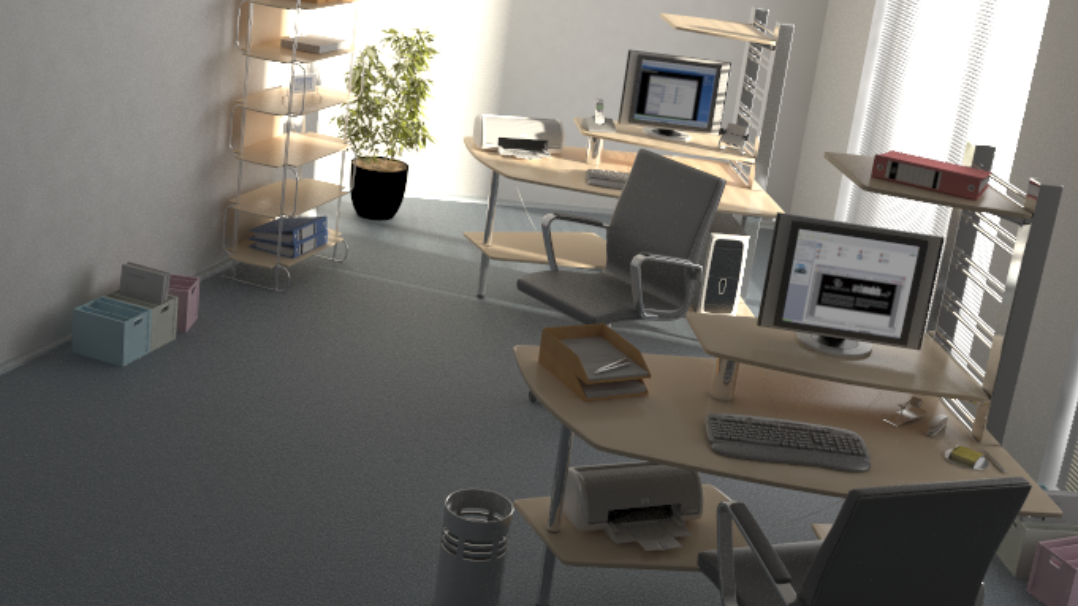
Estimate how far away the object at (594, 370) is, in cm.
437.6
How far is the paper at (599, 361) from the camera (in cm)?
436.4
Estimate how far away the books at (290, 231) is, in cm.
700.1
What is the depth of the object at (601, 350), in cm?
436.1
